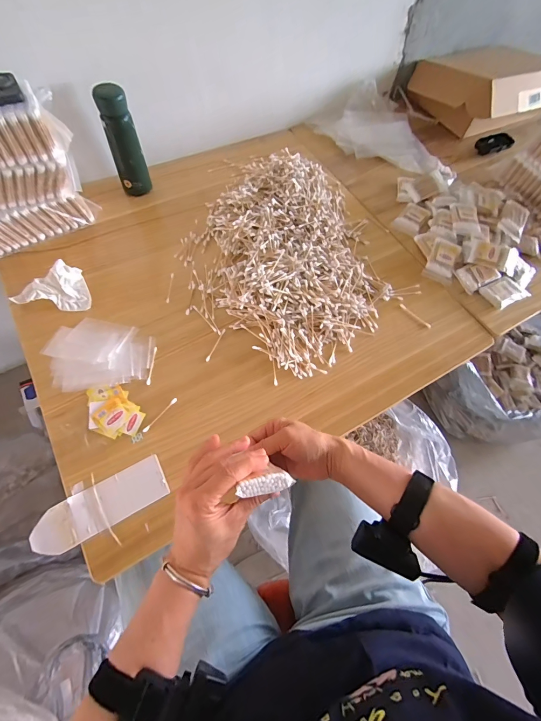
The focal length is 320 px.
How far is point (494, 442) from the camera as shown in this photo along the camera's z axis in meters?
1.099

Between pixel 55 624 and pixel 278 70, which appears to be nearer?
pixel 55 624

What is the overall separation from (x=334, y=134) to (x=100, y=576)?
1.162 meters

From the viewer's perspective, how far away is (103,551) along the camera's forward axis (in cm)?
46.6

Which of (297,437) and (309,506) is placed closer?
(297,437)

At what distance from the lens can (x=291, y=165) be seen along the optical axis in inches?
31.29

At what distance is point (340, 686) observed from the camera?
0.300m

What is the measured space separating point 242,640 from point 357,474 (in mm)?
267

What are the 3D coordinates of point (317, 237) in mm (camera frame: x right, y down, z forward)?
(104, -273, 722)

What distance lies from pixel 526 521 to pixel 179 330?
1.223 m

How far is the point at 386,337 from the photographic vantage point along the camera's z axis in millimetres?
669

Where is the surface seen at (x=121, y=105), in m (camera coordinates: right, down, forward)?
(-0.297, -0.509, 0.646)

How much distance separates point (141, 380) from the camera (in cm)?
58.8

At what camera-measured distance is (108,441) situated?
0.541m

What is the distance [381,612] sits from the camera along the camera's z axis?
403mm

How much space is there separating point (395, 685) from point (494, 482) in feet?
3.621

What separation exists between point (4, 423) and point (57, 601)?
3.280 ft

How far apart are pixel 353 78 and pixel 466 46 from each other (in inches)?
19.18

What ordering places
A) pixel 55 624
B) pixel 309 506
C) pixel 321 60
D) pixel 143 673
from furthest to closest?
pixel 321 60
pixel 55 624
pixel 309 506
pixel 143 673

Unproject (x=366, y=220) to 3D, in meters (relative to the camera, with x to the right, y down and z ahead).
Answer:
(0.241, -0.350, 0.811)

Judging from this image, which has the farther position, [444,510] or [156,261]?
[156,261]

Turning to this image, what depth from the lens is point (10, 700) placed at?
0.549 m

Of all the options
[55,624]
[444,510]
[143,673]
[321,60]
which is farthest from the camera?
[321,60]
